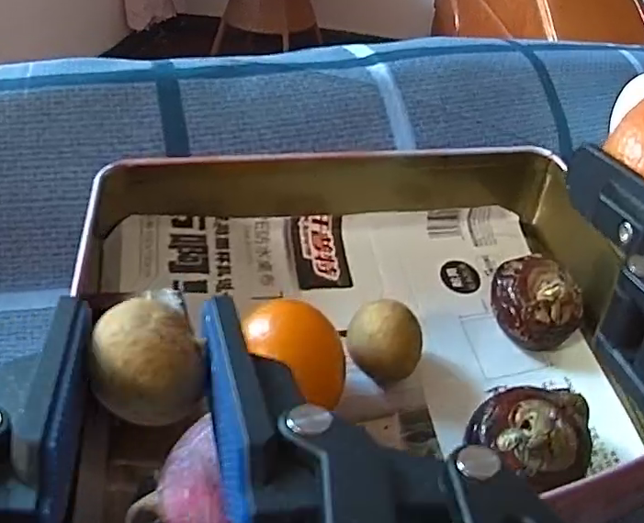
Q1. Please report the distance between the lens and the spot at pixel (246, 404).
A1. ~8.8 cm

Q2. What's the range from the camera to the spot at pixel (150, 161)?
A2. ~20.0 cm

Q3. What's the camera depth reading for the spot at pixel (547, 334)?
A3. ~20.5 cm

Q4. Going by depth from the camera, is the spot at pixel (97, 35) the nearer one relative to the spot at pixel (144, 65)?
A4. no

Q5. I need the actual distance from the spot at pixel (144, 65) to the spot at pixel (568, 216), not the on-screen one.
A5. ~20.7 cm

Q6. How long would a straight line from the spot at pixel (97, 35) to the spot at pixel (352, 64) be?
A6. ~200.2 cm

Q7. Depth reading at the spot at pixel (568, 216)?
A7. ~23.6 cm

